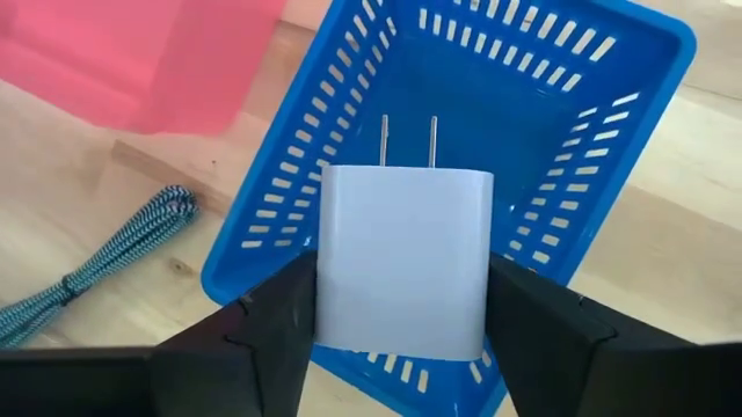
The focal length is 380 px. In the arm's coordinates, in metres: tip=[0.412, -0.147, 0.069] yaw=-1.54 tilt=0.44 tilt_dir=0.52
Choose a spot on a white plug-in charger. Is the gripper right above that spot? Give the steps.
White plug-in charger: at (406, 216)
Where the gripper would land: (405, 269)
Offset right in the image ≈ 0.003 m
Offset up in the image ≈ 0.015 m
Image right, in the arm's axes = (cos(yaw), sin(yaw)) = (cos(-1.54), sin(-1.54)) = (0.031, -1.000)
Image up, in the arm's axes = (-sin(yaw), cos(yaw)) = (1.000, 0.031)
Move = offset right × image right + offset up × image up = 0.003 × (0.031, -1.000) + 0.015 × (1.000, 0.031) = (0.015, -0.003) m
Goal = tip + move = (0.412, -0.147) + (0.015, -0.003) = (0.427, -0.150) m
Length of the move = √(0.015² + (-0.003)²) = 0.015 m
Lined up (within 0.02 m)? 0.015 < 0.02, so yes
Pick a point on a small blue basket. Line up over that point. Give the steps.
Small blue basket: at (545, 77)
Where the gripper would land: (405, 269)
Offset right in the image ≈ 0.053 m
Offset up in the image ≈ 0.075 m
Image right, in the arm's axes = (cos(yaw), sin(yaw)) = (cos(-1.54), sin(-1.54)) = (0.031, -1.000)
Image up, in the arm's axes = (-sin(yaw), cos(yaw)) = (1.000, 0.031)
Move = offset right × image right + offset up × image up = 0.053 × (0.031, -1.000) + 0.075 × (1.000, 0.031) = (0.077, -0.051) m
Goal = tip + move = (0.412, -0.147) + (0.077, -0.051) = (0.489, -0.198) m
Length of the move = √(0.077² + (-0.051)²) = 0.092 m
Lined up before moving (within 0.02 m)? 0.092 ≥ 0.02, so no
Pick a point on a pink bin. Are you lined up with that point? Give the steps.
Pink bin: at (143, 64)
Where the gripper would land: (405, 269)
Offset right in the image ≈ -0.154 m
Offset up in the image ≈ 0.099 m
Image right, in the arm's axes = (cos(yaw), sin(yaw)) = (cos(-1.54), sin(-1.54)) = (0.031, -1.000)
Image up, in the arm's axes = (-sin(yaw), cos(yaw)) = (1.000, 0.031)
Move = offset right × image right + offset up × image up = -0.154 × (0.031, -1.000) + 0.099 × (1.000, 0.031) = (0.094, 0.157) m
Goal = tip + move = (0.412, -0.147) + (0.094, 0.157) = (0.506, 0.010) m
Length of the move = √(0.094² + 0.157²) = 0.183 m
Lined up (within 0.02 m)? 0.183 ≥ 0.02, so no
